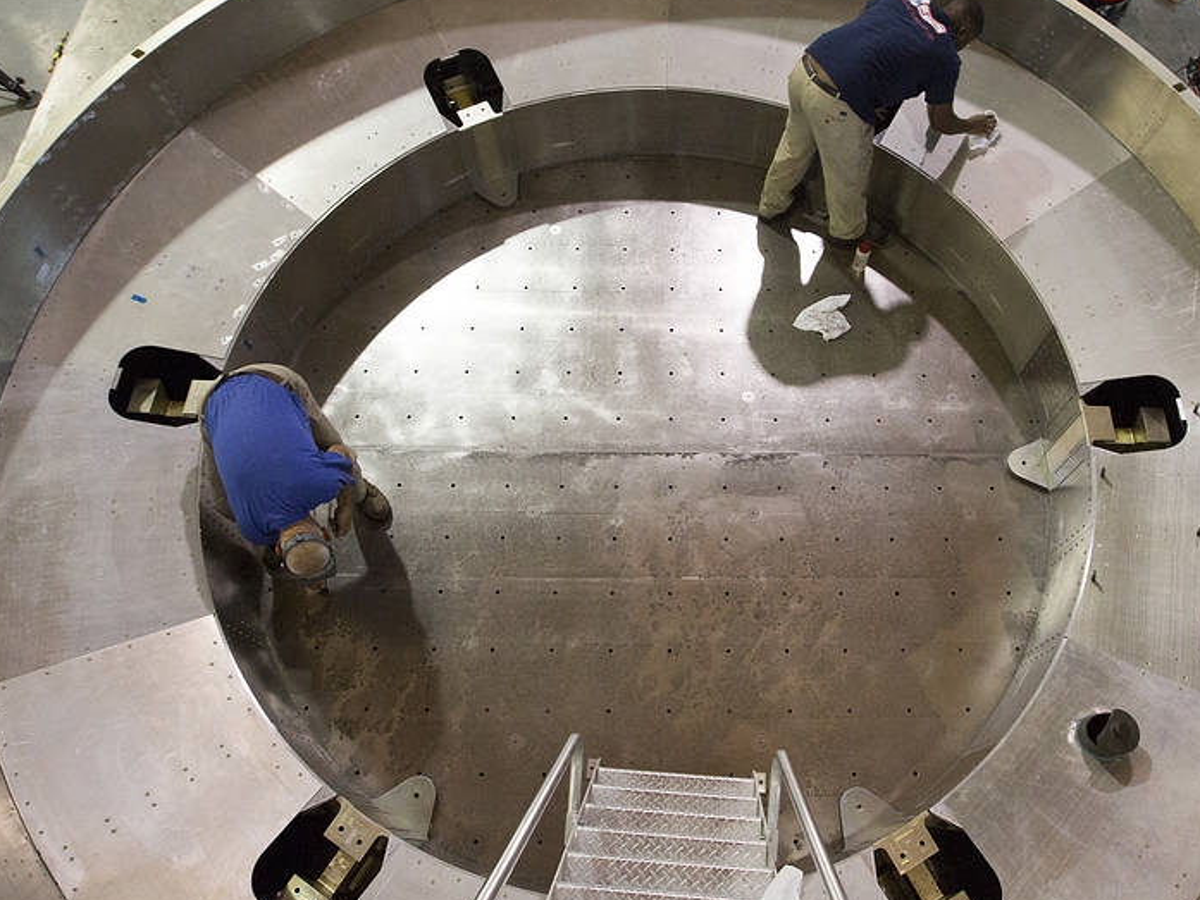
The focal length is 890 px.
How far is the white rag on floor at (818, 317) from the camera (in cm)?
525.0
